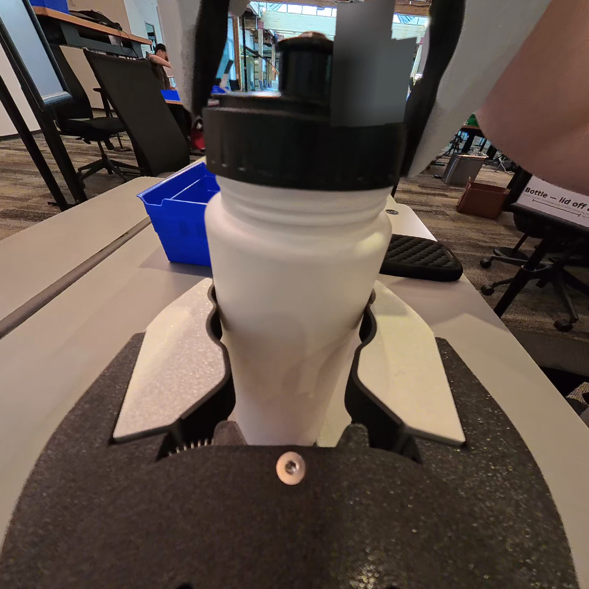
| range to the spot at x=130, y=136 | 1019 mm |
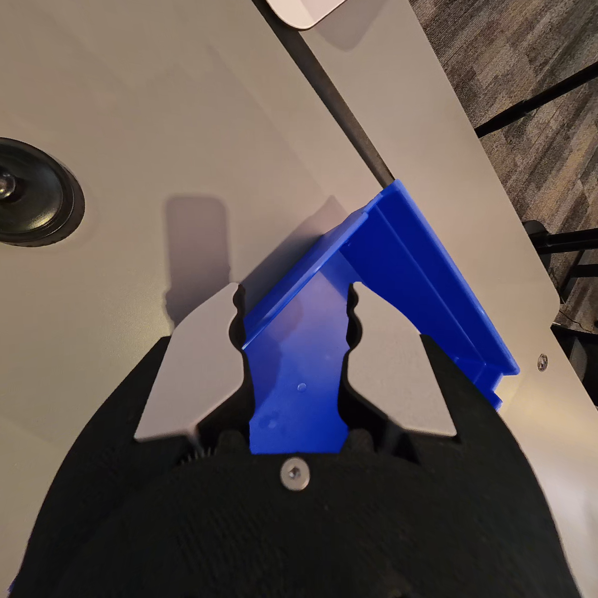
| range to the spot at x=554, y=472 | 524 mm |
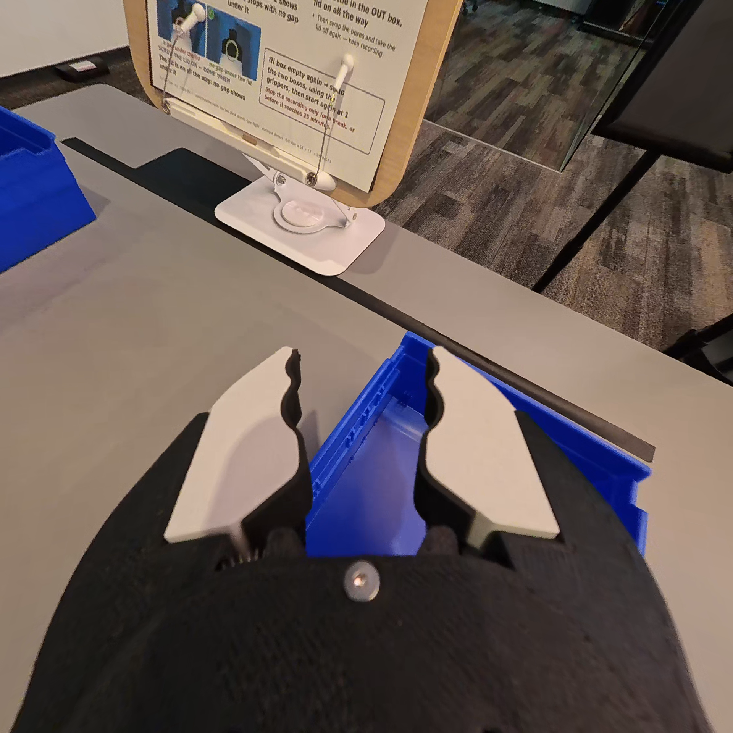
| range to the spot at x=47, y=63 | 1974 mm |
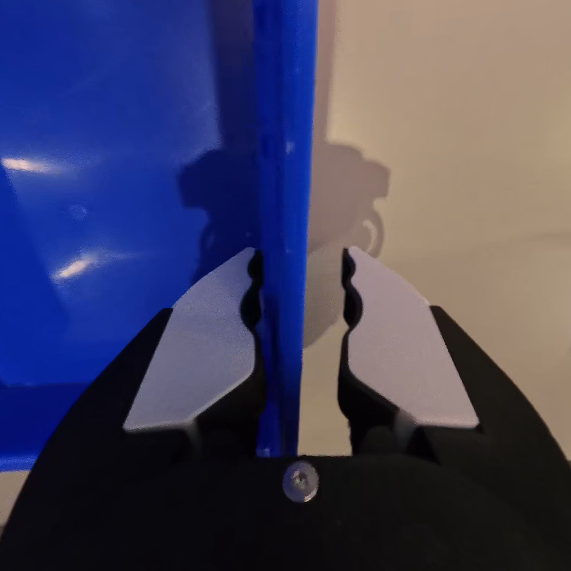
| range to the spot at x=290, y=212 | 76 mm |
